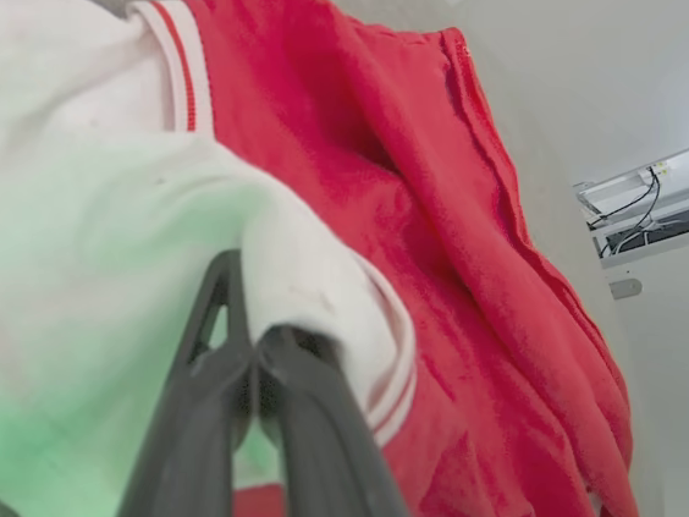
Estimate the distance from the camera to pixel (87,108).
Options: 2.3 in | 10.2 in | 4.8 in
-> 4.8 in
I want to know how far pixel (301,359) is from the camera.
Options: 5.3 in | 3.3 in
-> 3.3 in
Checking: how far is pixel (304,53) from pixel (652,276)?
Options: 50.7 in | 12.8 in | 100.9 in | 25.5 in
-> 50.7 in
What's the straight distance from pixel (87,108) over to pixel (214,92)?
Options: 1.8 in | 3.2 in | 5.8 in
-> 1.8 in
i need the depth for pixel (652,276)
Options: 93.9 in | 51.8 in | 170.1 in | 308.2 in
-> 51.8 in
Which has more distance from the camera: pixel (342,416) or pixel (214,92)?
Options: pixel (214,92) | pixel (342,416)
-> pixel (214,92)
